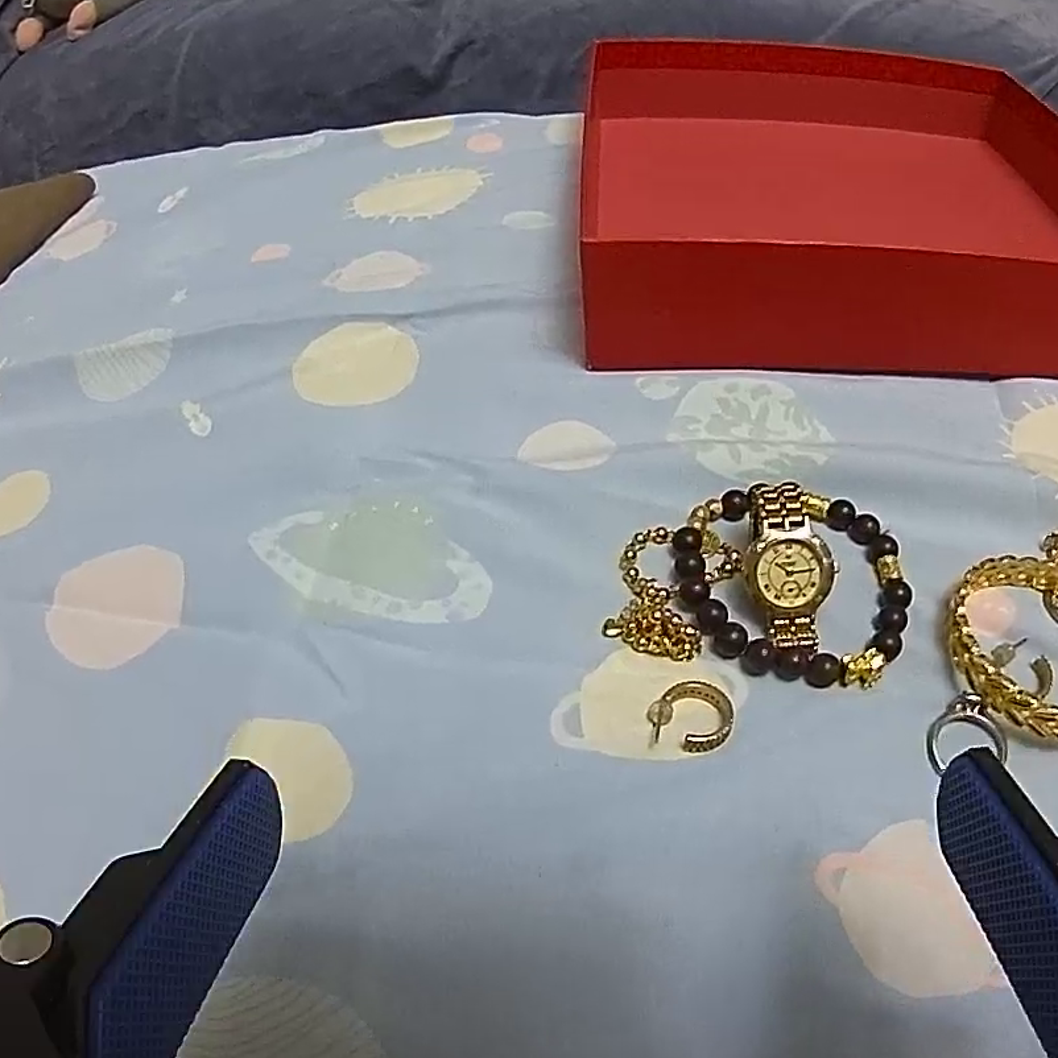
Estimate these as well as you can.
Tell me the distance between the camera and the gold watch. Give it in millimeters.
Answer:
195
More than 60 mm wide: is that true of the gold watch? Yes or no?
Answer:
No.
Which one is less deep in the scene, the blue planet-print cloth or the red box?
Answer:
blue planet-print cloth
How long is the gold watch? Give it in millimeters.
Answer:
41
